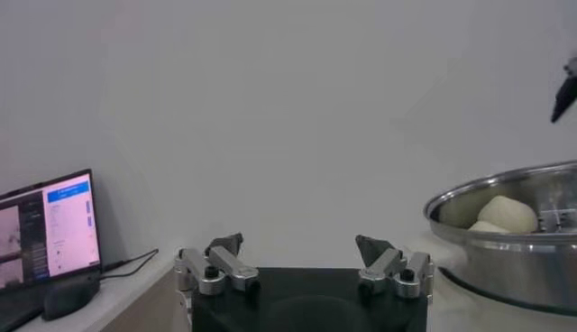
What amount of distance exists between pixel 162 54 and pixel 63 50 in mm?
267

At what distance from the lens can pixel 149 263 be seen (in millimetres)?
671

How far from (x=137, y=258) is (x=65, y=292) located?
0.243 meters

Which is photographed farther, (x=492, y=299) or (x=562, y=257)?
(x=492, y=299)

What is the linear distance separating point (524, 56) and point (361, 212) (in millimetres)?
492

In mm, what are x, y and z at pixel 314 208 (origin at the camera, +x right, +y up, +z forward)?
(57, -98, 702)

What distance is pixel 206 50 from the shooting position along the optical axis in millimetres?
711

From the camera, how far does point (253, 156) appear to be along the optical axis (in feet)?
2.332

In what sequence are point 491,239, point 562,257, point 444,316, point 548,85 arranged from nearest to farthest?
point 562,257 < point 491,239 < point 444,316 < point 548,85

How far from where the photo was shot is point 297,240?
71.0 centimetres

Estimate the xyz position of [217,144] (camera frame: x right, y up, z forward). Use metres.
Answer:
(-0.175, 0.054, 0.719)

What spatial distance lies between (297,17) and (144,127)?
1.495 ft

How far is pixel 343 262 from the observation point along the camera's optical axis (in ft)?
2.299

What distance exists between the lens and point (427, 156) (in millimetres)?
671

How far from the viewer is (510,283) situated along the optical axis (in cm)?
28.6

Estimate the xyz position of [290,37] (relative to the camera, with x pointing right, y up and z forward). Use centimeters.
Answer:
(0.2, 30.2, 68.8)

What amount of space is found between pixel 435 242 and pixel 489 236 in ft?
0.257

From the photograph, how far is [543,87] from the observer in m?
0.640

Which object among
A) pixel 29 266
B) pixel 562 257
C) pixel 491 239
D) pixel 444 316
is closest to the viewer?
pixel 562 257

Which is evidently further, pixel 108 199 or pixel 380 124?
pixel 108 199

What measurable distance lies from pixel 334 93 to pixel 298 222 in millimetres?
312

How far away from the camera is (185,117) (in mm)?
725

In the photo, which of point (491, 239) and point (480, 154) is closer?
point (491, 239)
